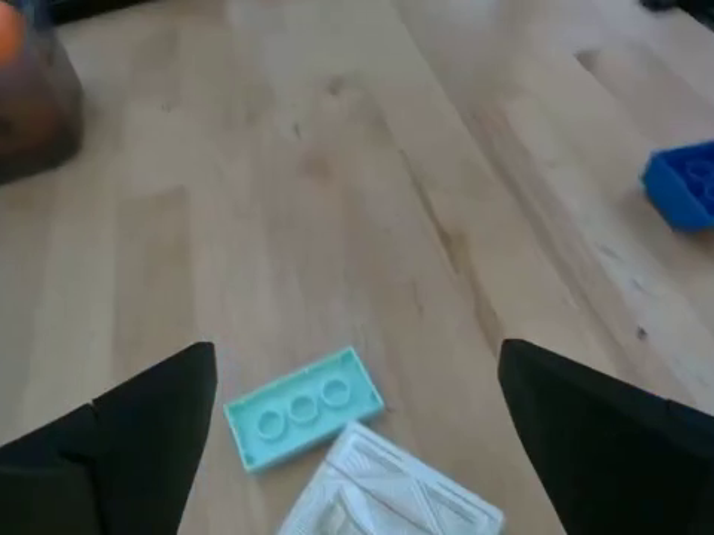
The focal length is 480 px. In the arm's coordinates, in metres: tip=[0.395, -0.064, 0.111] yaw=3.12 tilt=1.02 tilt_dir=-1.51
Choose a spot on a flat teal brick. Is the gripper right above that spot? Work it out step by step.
Flat teal brick: pixel (305, 407)
Going straight down, the gripper lands at: (372, 474)
Offset right in the picture ≈ -0.027 m
Offset up in the picture ≈ 0.030 m
Picture right, in the arm's axes = (cos(yaw), sin(yaw)) = (cos(3.12), sin(3.12)) = (-1.000, 0.022)
Picture up, in the arm's axes = (-sin(yaw), cos(yaw)) = (-0.022, -1.000)
Move = offset right * picture right + offset up * picture up = -0.027 * (-1.000, 0.022) + 0.030 * (-0.022, -1.000) = (0.026, -0.031) m
Target = tip + move = (0.395, -0.064) + (0.026, -0.031) = (0.421, -0.095) m
Distance to move = sqrt(0.026^2 + (-0.031)^2) = 0.040 m
Lined up (within 0.02 m)? 0.040 >= 0.02, so no
